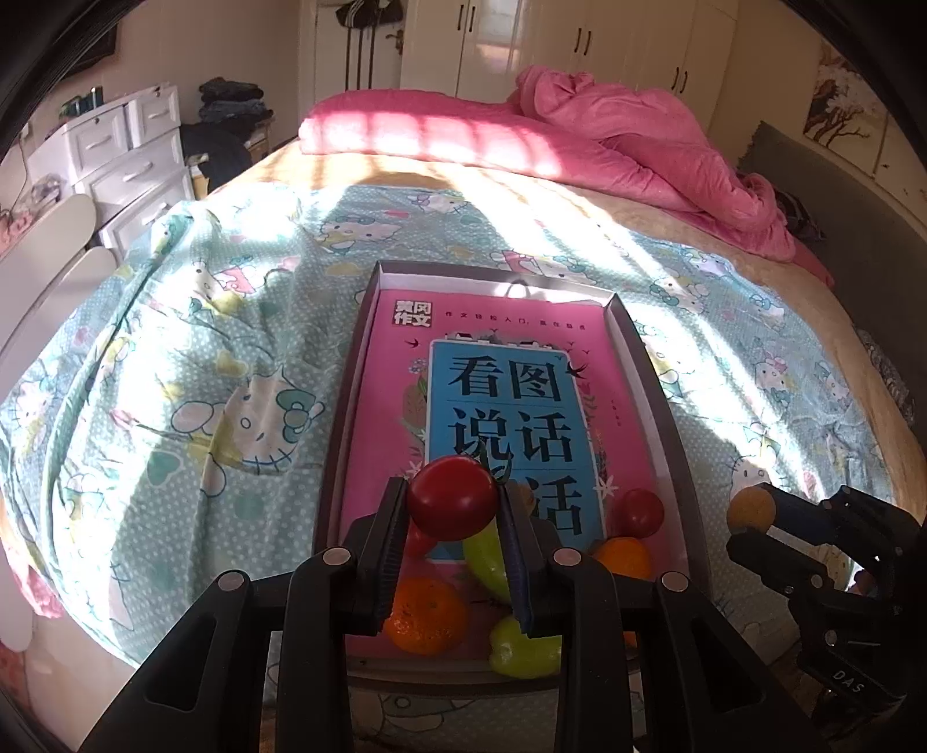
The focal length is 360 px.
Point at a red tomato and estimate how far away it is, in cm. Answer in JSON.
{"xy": [452, 505], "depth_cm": 10.1}
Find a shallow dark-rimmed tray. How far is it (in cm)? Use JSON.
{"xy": [639, 370], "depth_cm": 26.1}
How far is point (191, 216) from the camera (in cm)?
32.6
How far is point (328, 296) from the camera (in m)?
0.279
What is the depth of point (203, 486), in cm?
17.1
